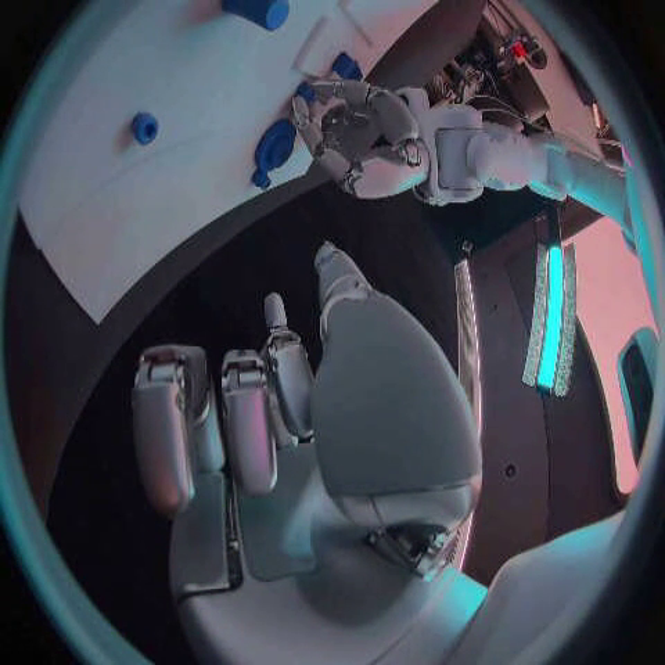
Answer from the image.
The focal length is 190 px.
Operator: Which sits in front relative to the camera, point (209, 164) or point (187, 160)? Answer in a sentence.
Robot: Between point (187, 160) and point (209, 164), the nearer to the camera turns out to be point (187, 160).
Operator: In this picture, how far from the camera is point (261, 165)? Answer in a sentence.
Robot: From the viewpoint of this photo, point (261, 165) is 0.179 meters away.
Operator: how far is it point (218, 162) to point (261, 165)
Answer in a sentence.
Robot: Taking depth into account, point (218, 162) and point (261, 165) are 0.060 meters apart.
